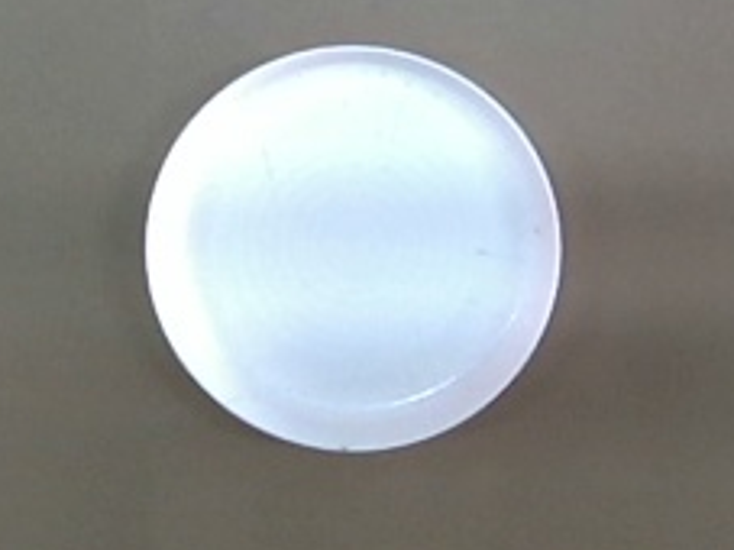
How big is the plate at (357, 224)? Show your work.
Actual size ≈ 18.6 cm
Opposite edges: (147, 249), (561, 249)
Size in the image = 561 − 147 = 414 px
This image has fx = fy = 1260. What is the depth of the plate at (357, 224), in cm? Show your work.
Distance = focal length × actual size / size in the image = 1260 × 18.6 / 414 = 56.6 cm
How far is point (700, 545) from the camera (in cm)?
60.0
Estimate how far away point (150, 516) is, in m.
0.59
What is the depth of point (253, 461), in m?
0.59
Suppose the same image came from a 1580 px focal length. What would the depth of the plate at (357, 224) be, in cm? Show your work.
Distance = focal length × actual size / size in the image = 1580 × 18.6 / 414 = 71.0 cm
